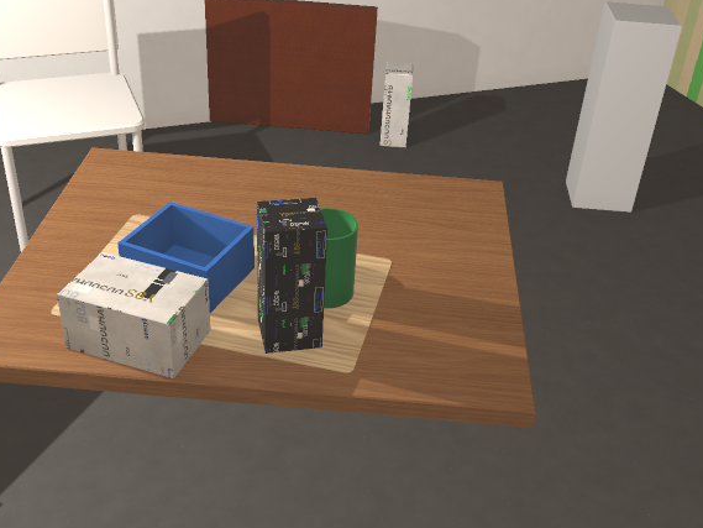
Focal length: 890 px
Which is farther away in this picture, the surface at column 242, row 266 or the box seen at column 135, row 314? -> the surface at column 242, row 266
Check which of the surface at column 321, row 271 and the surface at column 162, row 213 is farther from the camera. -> the surface at column 162, row 213
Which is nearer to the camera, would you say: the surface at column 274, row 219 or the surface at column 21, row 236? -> the surface at column 274, row 219
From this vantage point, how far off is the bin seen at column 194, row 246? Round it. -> roughly 1.3 metres
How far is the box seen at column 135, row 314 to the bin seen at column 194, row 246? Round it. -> roughly 0.3 metres
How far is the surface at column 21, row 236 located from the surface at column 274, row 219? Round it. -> roughly 2.0 metres
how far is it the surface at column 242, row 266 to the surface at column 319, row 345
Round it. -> roughly 0.2 metres
